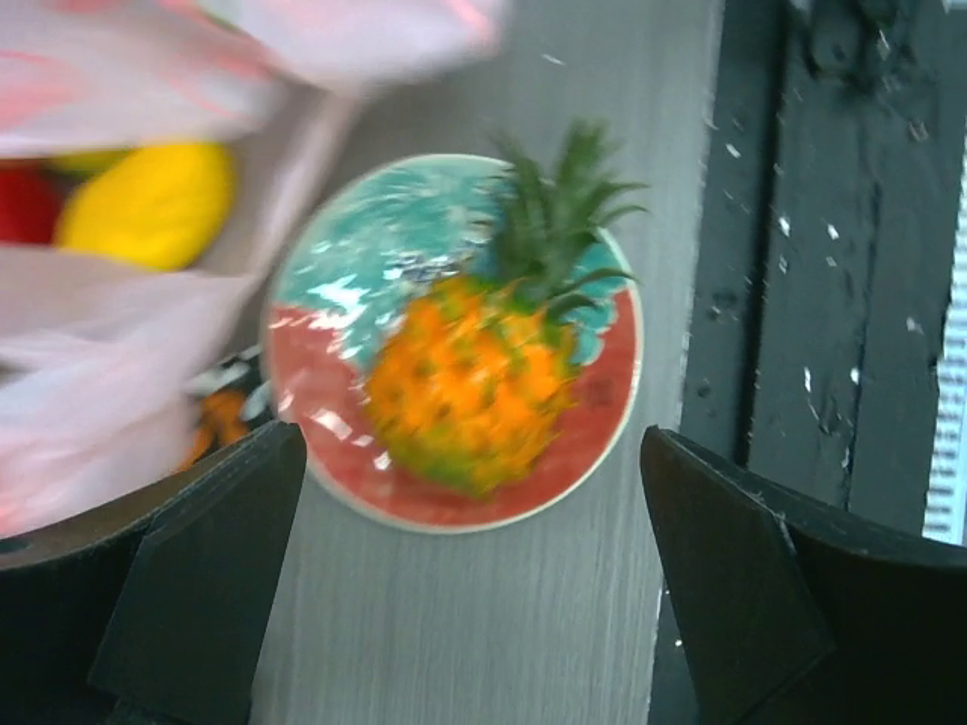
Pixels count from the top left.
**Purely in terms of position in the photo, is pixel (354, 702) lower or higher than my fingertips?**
Pixel (354, 702) is lower in the photo.

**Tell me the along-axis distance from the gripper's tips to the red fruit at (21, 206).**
About 0.207 meters, forward only.

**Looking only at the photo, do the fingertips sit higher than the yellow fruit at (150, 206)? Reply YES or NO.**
NO.

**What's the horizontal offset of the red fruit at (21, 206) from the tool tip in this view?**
My estimate is 0.261 meters to the left.

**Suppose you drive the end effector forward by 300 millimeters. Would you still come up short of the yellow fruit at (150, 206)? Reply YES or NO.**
NO

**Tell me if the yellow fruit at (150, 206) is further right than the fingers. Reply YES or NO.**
NO

